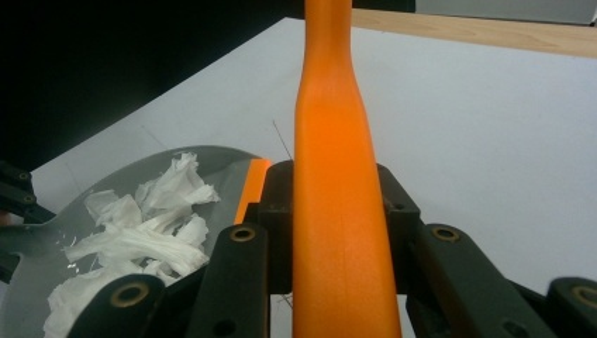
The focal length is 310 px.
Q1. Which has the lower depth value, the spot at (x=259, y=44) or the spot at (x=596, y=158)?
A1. the spot at (x=596, y=158)

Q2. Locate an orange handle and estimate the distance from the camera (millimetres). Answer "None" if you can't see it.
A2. (x=338, y=211), 75 millimeters

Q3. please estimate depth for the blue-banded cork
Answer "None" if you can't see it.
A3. None

